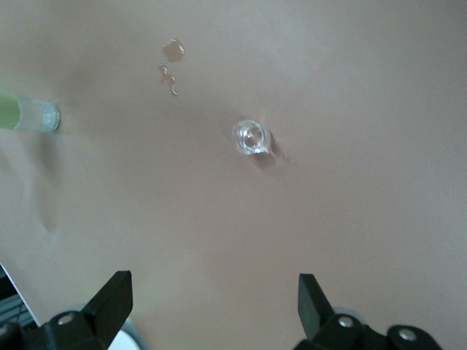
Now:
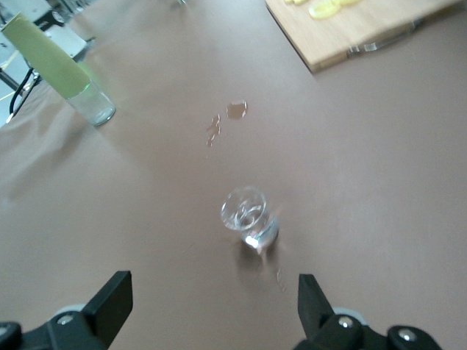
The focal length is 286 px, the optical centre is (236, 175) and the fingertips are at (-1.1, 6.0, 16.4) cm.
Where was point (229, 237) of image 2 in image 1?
[242, 155]
